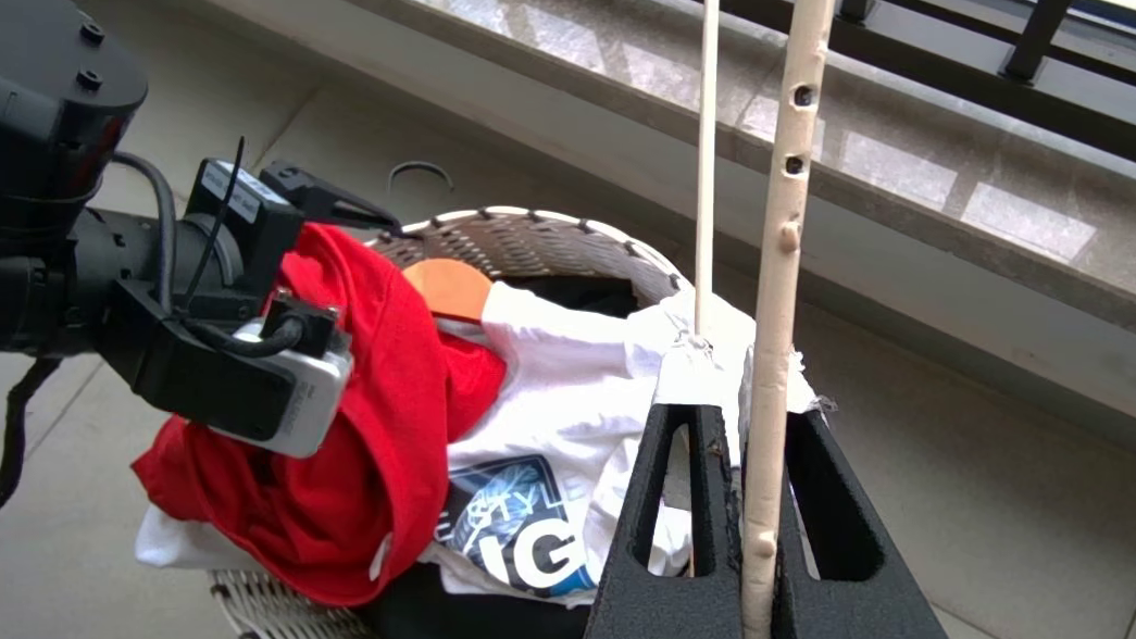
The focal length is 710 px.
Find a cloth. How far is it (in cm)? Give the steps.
Location: (329, 514)
Endpoints: (247, 551), (423, 305)
Apparent span = sqrt((423 - 247)^2 + (551 - 305)^2) = 302 px
Actual span: about 17.7 cm
Distance from the camera = focal length * actual span / apparent span = 710 * 17.7 / 302 = 41.6 cm
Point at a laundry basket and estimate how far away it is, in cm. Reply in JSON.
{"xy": [522, 242], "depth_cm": 52.5}
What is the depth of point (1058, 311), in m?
0.570
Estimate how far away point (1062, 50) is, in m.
0.494
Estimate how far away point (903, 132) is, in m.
0.549
